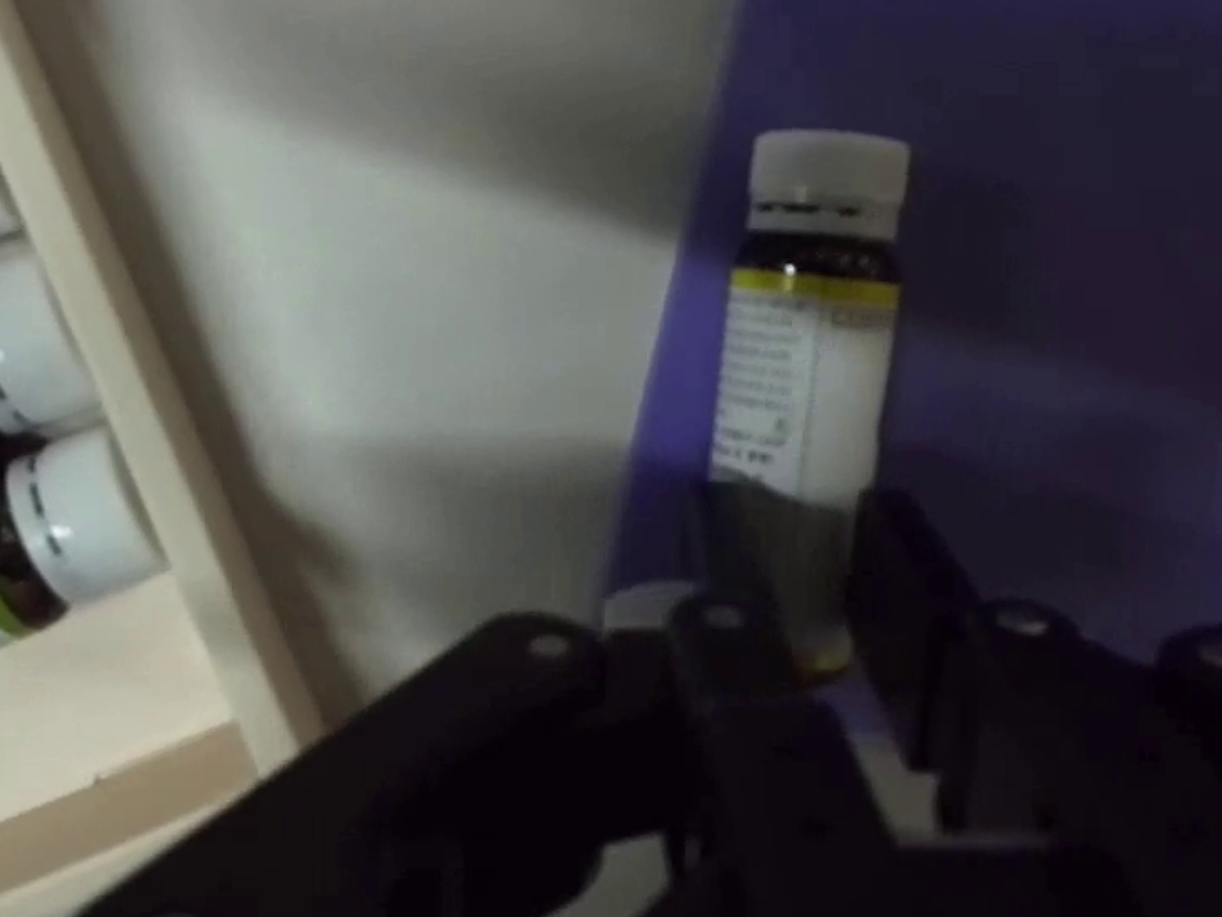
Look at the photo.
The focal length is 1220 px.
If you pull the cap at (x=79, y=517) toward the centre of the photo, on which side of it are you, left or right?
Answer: right
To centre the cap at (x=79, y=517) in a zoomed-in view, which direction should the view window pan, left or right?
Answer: left
